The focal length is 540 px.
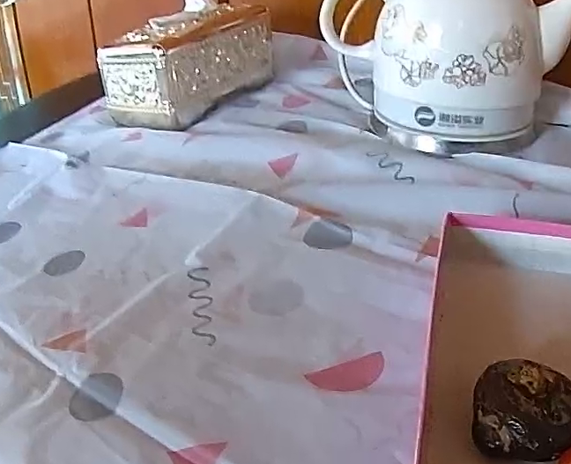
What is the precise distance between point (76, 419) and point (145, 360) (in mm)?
48

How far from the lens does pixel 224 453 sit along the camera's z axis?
0.693 ft

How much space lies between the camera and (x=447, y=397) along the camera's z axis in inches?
8.59

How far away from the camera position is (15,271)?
36.3 cm

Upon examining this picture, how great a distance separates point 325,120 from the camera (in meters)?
0.513

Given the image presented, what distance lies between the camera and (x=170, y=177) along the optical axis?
448 millimetres

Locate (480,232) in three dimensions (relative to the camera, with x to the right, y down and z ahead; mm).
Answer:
(110, -2, 295)

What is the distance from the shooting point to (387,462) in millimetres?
197

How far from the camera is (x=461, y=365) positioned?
0.233 m

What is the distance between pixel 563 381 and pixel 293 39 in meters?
0.603

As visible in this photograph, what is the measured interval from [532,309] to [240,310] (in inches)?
6.19

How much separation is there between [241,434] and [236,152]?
295 mm

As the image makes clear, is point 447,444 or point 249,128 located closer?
point 447,444

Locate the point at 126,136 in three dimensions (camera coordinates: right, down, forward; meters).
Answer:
(-0.166, -0.103, 0.543)

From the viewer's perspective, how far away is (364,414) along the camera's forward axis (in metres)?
0.221

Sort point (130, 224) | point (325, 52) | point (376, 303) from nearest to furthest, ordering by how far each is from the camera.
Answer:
point (376, 303) → point (130, 224) → point (325, 52)

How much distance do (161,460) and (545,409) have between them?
0.159 meters

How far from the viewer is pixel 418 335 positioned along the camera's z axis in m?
0.260

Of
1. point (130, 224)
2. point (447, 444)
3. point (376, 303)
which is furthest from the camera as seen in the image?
point (130, 224)

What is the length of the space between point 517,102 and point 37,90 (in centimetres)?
122.6

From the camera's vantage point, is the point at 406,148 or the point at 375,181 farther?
the point at 406,148

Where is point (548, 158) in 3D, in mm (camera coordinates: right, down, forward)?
(220, -72, 426)

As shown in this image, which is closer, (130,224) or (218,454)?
(218,454)
